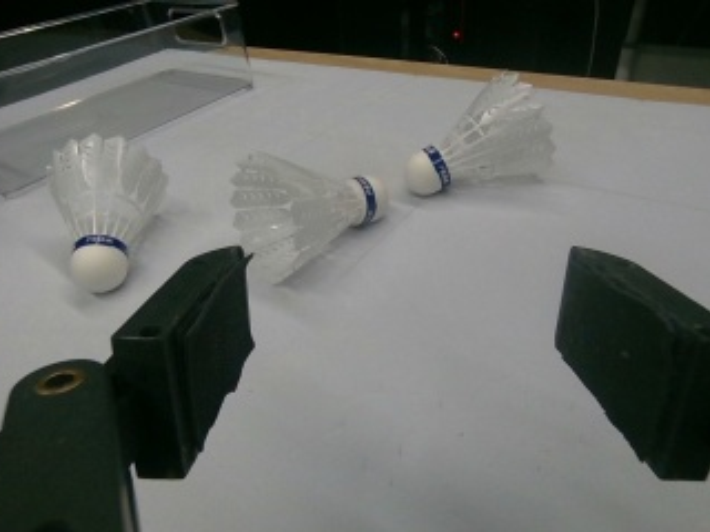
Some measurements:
Relative to the camera, the spot at <524, 202> is deeper than the spot at <657, 349> by 196 mm.
By my estimate, the spot at <662, 442> is 74 mm from the camera.
Seen from the camera, the spot at <85, 406> lies at a depth of 61 mm.
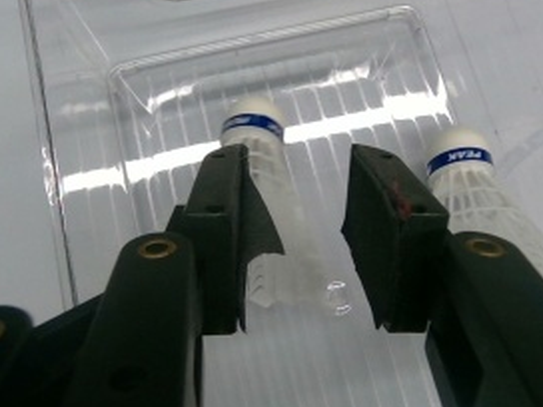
Relative to the camera, the spot at <504, 58> is deeper than the spot at <354, 380> by 36 mm.
By my estimate, the spot at <340, 346> is 177 mm from the camera.
Seen from the camera, the spot at <34, 94> lies at a depth of 196 mm.
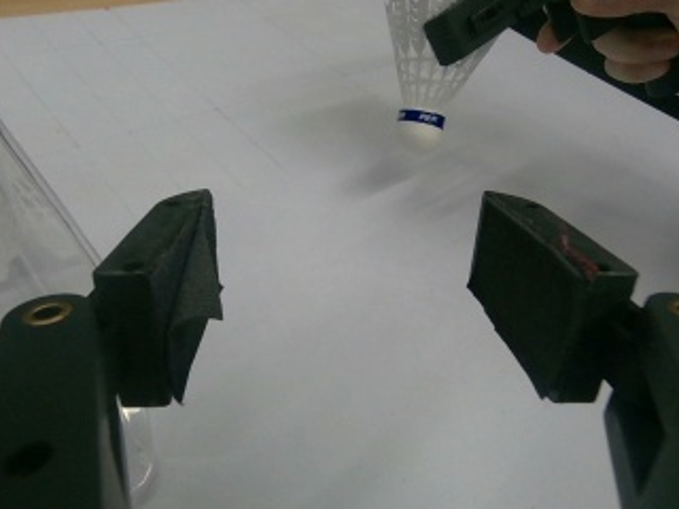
Relative to the camera, the held shuttlecock at <423, 79> is deeper than the spot at <580, 308> by 160 mm.
By my estimate, the spot at <213, 172> is 260 mm from the camera.
Seen from the camera, the spot at <115, 401> lies at a depth of 61 mm.
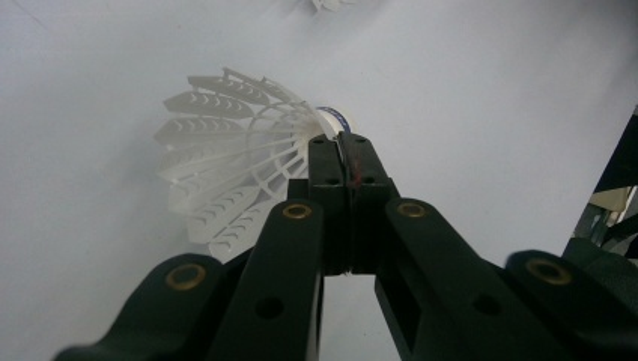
Relative to the camera, the white shuttlecock at <226, 161> is deeper than the spot at <285, 224> by 52 mm.
By my estimate, the spot at <504, 89> is 201 mm from the camera.
Seen from the camera, the spot at <208, 122> lies at a depth of 128 mm.
